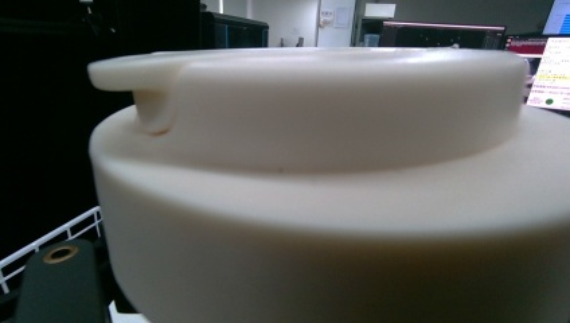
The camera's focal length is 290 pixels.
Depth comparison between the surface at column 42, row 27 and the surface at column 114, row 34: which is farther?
the surface at column 114, row 34
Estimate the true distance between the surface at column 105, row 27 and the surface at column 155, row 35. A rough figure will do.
around 6 inches
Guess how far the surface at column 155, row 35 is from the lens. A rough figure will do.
around 41 inches
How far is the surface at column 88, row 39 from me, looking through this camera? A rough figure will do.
around 39 inches
